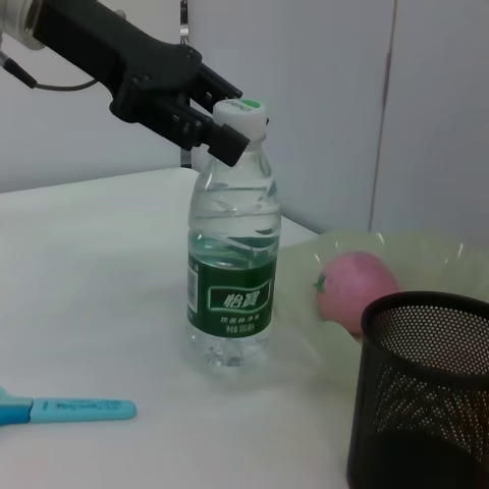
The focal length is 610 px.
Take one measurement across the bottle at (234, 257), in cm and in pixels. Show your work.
Physical size: about 18.5 cm
Endpoints: (232, 367), (237, 100)
Size in the image = sqrt((237 - 232)^2 + (367 - 100)^2) = 267 px
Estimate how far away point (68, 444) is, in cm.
38.8
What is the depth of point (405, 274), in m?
0.534
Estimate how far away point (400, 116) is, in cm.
56.3
